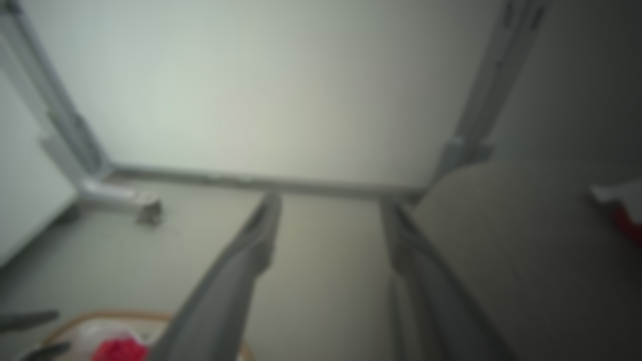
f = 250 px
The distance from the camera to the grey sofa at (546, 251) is 20.5 centimeters.
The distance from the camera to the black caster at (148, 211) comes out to 61.4 centimeters.
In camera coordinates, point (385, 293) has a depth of 51.9 centimeters.
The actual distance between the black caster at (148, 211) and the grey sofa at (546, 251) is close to 74.2 centimeters.
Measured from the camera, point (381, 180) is 66.2 centimeters away.
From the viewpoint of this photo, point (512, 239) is 22.6 centimeters away.
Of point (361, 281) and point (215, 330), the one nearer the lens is point (215, 330).
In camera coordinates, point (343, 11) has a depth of 43.9 centimeters.
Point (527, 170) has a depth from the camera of 28.8 centimeters.
